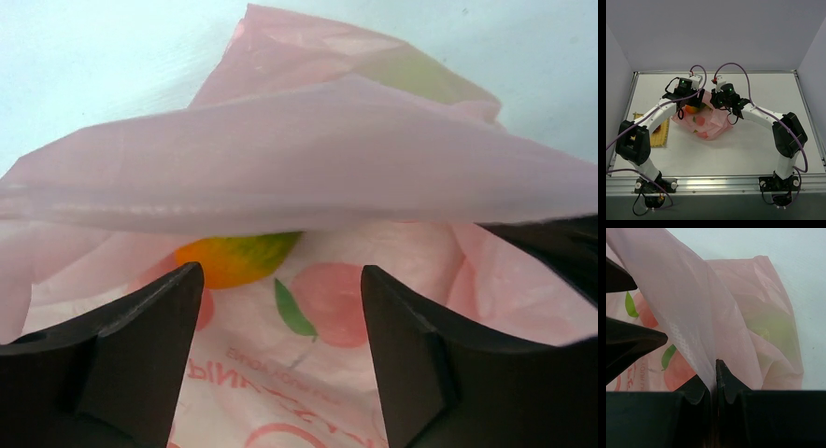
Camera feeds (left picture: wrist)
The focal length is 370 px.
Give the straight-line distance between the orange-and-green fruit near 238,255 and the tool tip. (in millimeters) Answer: 99
